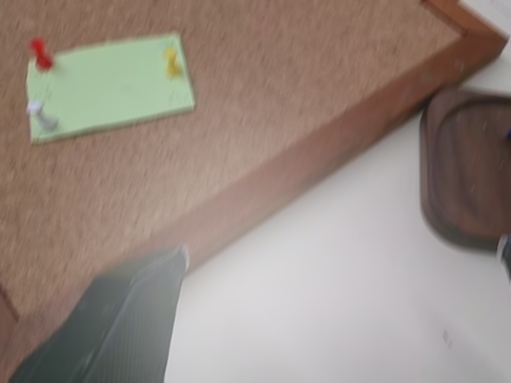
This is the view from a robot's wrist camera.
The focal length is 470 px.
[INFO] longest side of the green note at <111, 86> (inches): 2.9
